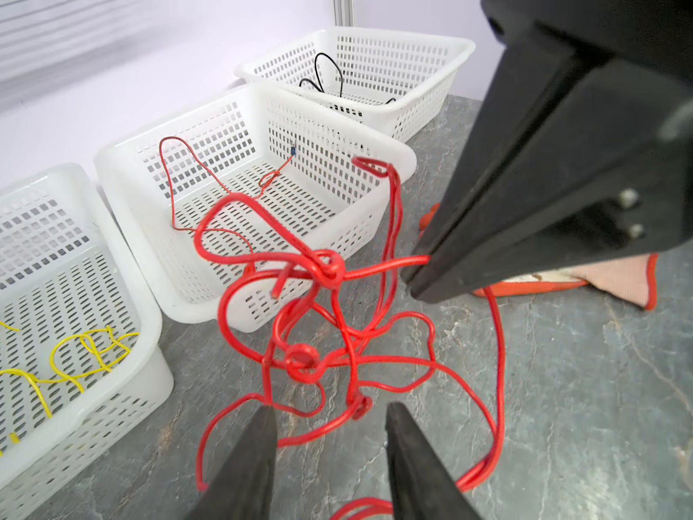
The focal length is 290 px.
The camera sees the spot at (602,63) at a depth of 6.9cm.
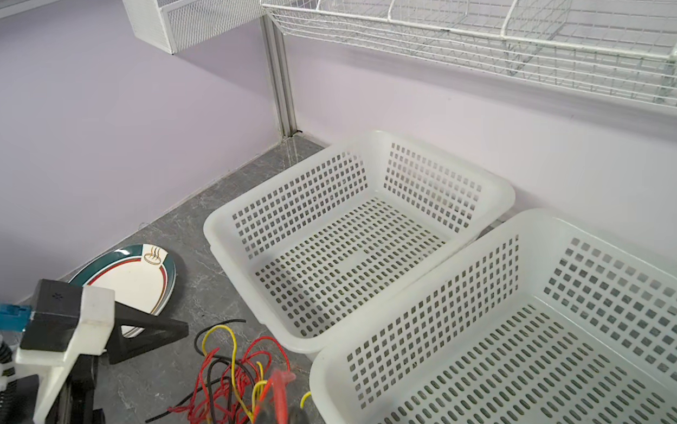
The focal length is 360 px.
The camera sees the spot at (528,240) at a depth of 46.7cm.
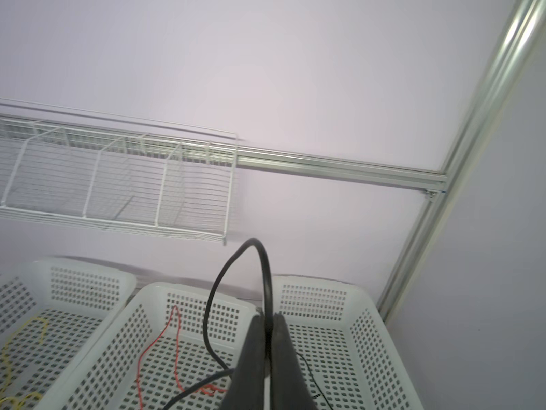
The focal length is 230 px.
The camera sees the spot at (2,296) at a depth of 45.2cm.
